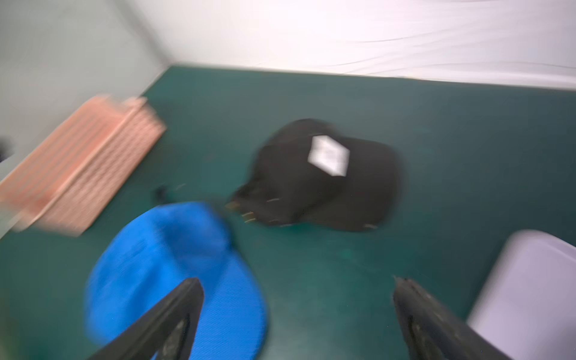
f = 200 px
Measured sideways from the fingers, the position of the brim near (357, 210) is 3.7 inches right.
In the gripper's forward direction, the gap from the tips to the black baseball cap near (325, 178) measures 8.2 inches.
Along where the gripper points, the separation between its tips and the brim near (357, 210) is 7.7 inches.
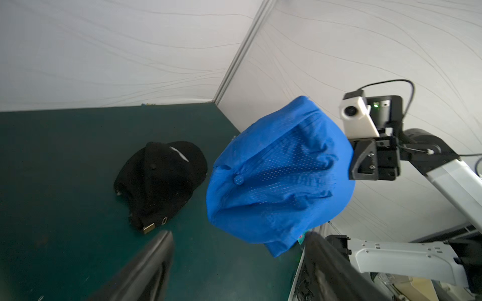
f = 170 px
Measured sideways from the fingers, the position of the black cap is 6.8 inches left.
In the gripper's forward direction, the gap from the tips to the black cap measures 9.8 inches.
